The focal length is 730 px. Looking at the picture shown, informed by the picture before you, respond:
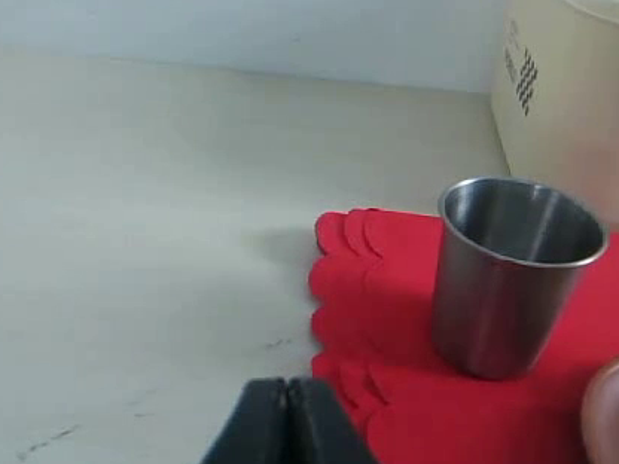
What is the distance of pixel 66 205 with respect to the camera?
0.470 m

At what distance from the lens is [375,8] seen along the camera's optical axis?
2.084 feet

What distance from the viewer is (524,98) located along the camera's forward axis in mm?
524

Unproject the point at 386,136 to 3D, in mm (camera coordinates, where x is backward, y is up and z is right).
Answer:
(-595, 78, 62)

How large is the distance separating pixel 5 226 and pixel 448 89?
16.16 inches

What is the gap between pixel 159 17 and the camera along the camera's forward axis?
0.649m

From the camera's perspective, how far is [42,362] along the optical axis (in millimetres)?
356

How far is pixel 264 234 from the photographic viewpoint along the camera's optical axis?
465mm

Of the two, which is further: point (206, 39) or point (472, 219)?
point (206, 39)

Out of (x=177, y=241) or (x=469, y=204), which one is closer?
(x=469, y=204)

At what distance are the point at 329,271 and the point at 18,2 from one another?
0.418 m

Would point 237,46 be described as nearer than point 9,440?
No

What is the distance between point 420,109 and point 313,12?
125mm

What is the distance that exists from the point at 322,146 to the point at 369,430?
0.286m

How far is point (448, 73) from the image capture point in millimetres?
668

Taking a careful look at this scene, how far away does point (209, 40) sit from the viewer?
0.660m

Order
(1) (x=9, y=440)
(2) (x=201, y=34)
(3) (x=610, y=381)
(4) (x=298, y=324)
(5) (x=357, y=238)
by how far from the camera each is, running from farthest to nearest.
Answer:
1. (2) (x=201, y=34)
2. (5) (x=357, y=238)
3. (4) (x=298, y=324)
4. (3) (x=610, y=381)
5. (1) (x=9, y=440)

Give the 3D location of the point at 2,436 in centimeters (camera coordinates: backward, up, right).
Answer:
(-31.9, -9.0, -13.5)

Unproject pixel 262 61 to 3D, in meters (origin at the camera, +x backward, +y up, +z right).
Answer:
(-0.669, 0.155, -0.043)

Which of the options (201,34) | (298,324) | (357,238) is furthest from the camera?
(201,34)

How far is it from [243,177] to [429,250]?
0.498 feet

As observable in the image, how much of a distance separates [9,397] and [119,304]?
79mm

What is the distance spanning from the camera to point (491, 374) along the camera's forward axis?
0.366 metres
